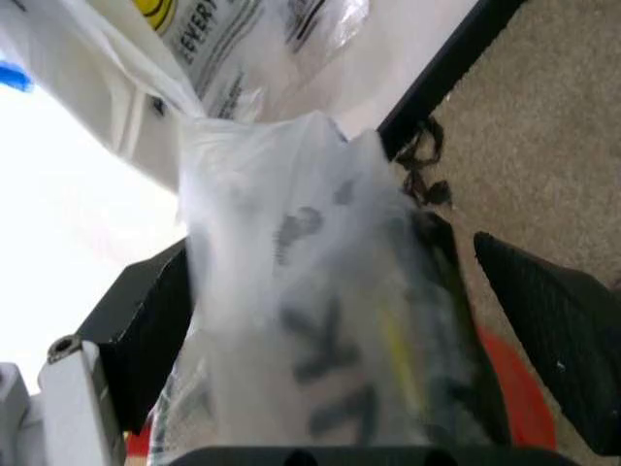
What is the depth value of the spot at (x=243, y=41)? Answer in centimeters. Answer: Depth: 30.6 cm.
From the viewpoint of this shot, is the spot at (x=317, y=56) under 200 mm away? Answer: nope
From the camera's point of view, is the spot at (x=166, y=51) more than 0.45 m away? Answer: nope
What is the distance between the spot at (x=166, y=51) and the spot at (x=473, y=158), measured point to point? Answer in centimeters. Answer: My estimate is 34.3 cm.
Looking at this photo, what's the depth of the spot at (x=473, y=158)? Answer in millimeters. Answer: It's roughly 382 mm from the lens.
